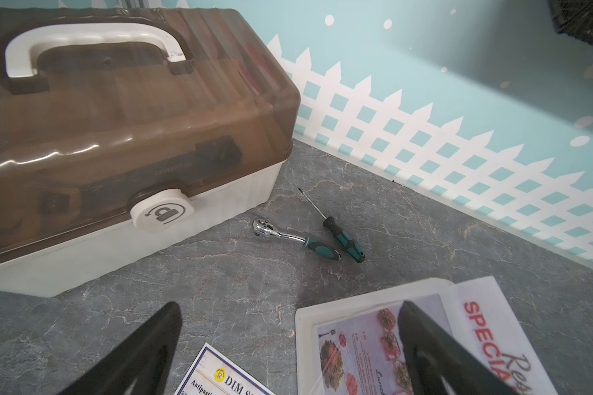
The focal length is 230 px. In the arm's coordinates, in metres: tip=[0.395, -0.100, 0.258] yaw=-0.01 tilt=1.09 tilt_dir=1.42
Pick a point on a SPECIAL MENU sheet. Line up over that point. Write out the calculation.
SPECIAL MENU sheet: at (478, 298)
Spot straight below the gripper: (238, 341)
Offset right in the image ~ 0.138 m
Offset up in the image ~ 0.016 m
Image right, in the arm's axes = (cos(yaw), sin(yaw)) = (cos(-0.01), sin(-0.01)) = (1.000, -0.010)
Image up, in the arm's axes = (-sin(yaw), cos(yaw)) = (0.010, 1.000)
Move = offset right * image right + offset up * image up = 0.138 * (1.000, -0.010) + 0.016 * (0.010, 1.000) = (0.138, 0.015) m
Target = tip + move = (0.395, -0.100) + (0.138, 0.015) = (0.533, -0.085) m
Distance to move = sqrt(0.138**2 + 0.015**2) = 0.139 m
Lined up before the move (within 0.02 m)? 0.139 >= 0.02, so no
